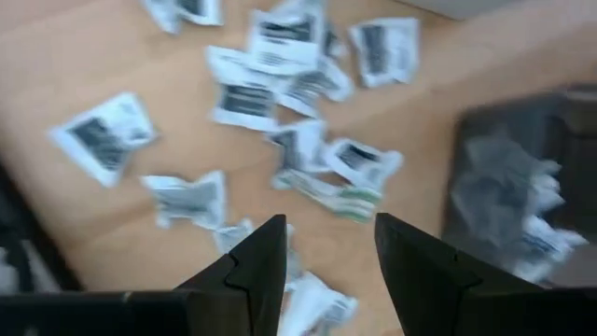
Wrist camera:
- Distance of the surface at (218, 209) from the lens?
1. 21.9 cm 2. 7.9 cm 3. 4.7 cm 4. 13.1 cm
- 1
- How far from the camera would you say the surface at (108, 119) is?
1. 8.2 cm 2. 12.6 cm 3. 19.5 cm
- 3
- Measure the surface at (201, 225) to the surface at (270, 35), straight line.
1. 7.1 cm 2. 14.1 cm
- 2
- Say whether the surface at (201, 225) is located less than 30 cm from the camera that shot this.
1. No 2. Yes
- 2
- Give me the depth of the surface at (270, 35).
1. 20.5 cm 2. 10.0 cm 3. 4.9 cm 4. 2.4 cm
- 1
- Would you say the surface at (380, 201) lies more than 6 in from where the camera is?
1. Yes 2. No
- 1
